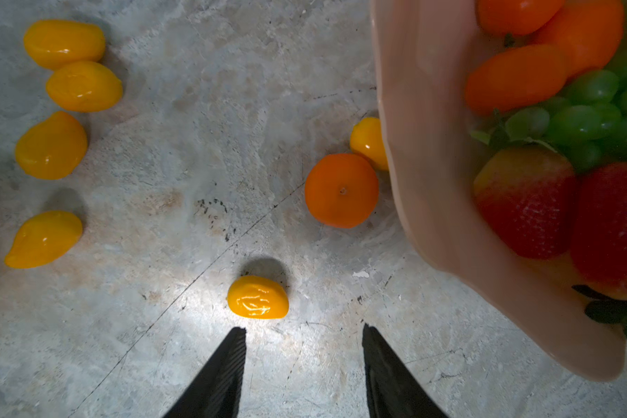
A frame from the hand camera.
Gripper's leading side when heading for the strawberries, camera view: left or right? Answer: Right.
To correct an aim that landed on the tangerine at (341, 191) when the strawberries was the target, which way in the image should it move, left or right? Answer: Right.
